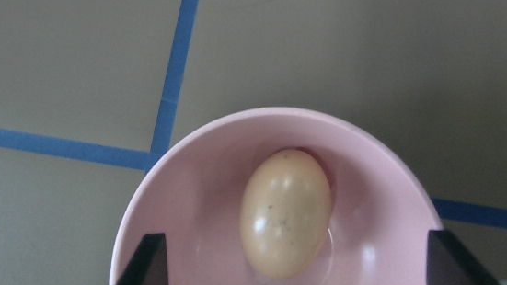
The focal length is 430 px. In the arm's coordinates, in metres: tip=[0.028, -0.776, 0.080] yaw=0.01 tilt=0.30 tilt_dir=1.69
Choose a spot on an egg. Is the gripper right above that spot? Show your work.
Egg: pixel (285, 211)
Spot straight below the gripper: (290, 230)
Gap right in the image ≈ -0.002 m
Gap up in the image ≈ 0.007 m
Image right, in the arm's axes = (cos(yaw), sin(yaw)) = (cos(0.01), sin(0.01)) = (1.000, 0.010)
Image up, in the arm's axes = (-sin(yaw), cos(yaw)) = (-0.010, 1.000)
Move = gap right * image right + gap up * image up = -0.002 * (1.000, 0.010) + 0.007 * (-0.010, 1.000) = (-0.002, 0.007) m
Goal = tip + move = (0.028, -0.776) + (-0.002, 0.007) = (0.026, -0.769) m
Length of the move = sqrt((-0.002)^2 + 0.007^2) = 0.007 m
Lined up (within 0.02 m)? 0.007 < 0.02, so yes
